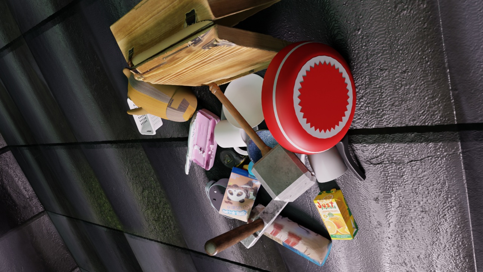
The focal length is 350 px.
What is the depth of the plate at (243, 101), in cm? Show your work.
Opposite edges: (251, 73), (251, 127)
Physical size parallel to the image plane: about 12.9 cm
Size in the image = 127 - 73 = 54 px
Depth = focal length * physical size / size in the image = 350 * 12.9 / 54 = 83.6 cm
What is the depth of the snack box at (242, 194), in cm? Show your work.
Opposite edges: (247, 171), (231, 218)
Physical size parallel to the image plane: about 13.9 cm
Size in the image = sqrt((247 - 231)^2 + (218 - 171)^2) = 50 px
Depth = focal length * physical size / size in the image = 350 * 13.9 / 50 = 97.3 cm
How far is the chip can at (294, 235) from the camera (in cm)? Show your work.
Opposite edges: (250, 212), (328, 255)
Physical size parallel to the image plane: about 24.3 cm
Size in the image = sqrt((328 - 250)^2 + (255 - 212)^2) = 89 px
Depth = focal length * physical size / size in the image = 350 * 24.3 / 89 = 95.6 cm
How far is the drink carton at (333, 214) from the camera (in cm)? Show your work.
Opposite edges: (325, 191), (347, 239)
Physical size parallel to the image plane: about 13.0 cm
Size in the image = sqrt((347 - 325)^2 + (239 - 191)^2) = 53 px
Depth = focal length * physical size / size in the image = 350 * 13.0 / 53 = 85.8 cm
